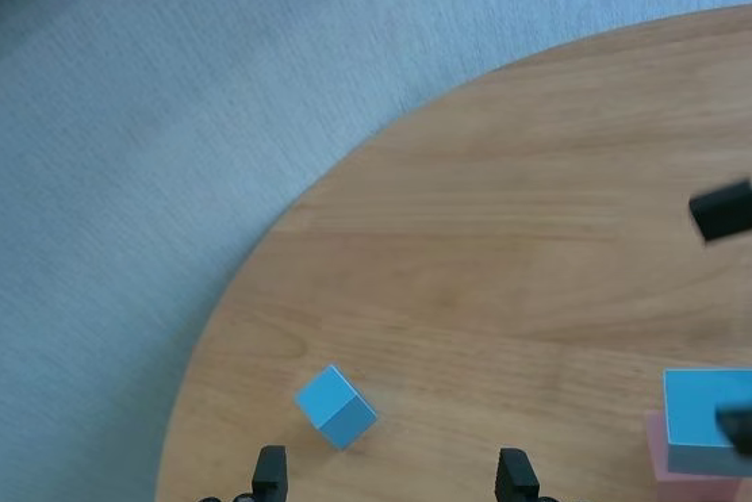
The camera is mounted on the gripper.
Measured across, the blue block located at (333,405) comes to 2.9 cm.
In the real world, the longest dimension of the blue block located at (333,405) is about 4.1 cm.
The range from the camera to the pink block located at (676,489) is 21.3 cm.
